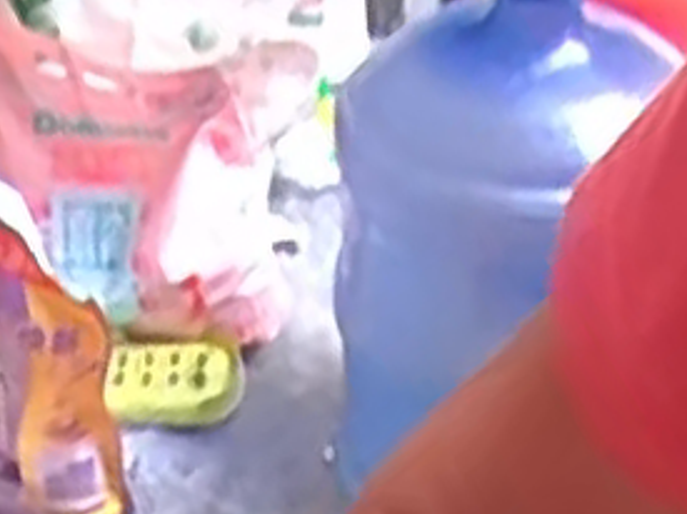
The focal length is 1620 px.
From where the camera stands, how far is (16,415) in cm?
109.1

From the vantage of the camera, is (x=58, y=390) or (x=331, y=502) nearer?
(x=58, y=390)

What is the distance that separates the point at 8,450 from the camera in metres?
1.101

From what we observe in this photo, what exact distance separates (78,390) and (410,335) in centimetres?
24.4

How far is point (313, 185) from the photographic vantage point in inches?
57.77

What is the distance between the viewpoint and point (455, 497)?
0.338 metres

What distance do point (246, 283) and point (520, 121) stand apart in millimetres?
374

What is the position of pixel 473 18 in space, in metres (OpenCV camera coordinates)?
(0.081, -0.150, 1.028)

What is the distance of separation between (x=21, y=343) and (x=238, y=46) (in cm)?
34.9

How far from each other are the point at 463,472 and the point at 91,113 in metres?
0.906

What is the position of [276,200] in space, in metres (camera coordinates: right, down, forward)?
(-0.061, -0.050, 1.439)

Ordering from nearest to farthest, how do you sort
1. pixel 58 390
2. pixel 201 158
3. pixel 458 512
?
pixel 458 512 < pixel 58 390 < pixel 201 158

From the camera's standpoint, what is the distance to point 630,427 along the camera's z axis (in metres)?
0.293

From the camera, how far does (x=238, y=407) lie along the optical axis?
1.281m

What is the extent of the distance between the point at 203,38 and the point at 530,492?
0.989m

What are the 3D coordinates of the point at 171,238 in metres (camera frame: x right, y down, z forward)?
(-0.134, -0.015, 1.253)

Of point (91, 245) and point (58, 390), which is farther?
point (91, 245)

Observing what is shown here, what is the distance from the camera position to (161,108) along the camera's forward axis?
119.3 centimetres

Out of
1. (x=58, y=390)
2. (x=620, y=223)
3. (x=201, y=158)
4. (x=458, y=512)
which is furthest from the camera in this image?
(x=201, y=158)

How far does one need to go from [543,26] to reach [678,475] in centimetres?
73.0

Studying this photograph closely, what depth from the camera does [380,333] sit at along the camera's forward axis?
114.8 cm

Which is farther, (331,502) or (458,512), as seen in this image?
(331,502)

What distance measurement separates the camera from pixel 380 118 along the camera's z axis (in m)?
1.029
